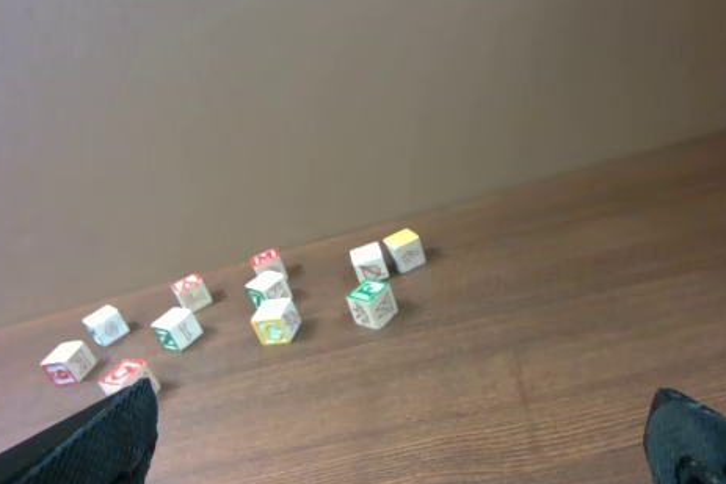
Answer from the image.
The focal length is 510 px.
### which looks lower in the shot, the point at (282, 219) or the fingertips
The fingertips are lower in the shot.

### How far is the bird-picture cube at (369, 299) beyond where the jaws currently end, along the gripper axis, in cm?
About 29.8 centimetres along the axis.

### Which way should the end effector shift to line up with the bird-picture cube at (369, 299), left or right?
Left for the bird-picture cube at (369, 299).

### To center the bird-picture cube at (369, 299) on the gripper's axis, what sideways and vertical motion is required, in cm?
It's 2.9 centimetres left and 16.7 centimetres down in the gripper's frame.

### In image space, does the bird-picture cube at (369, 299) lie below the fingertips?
No.

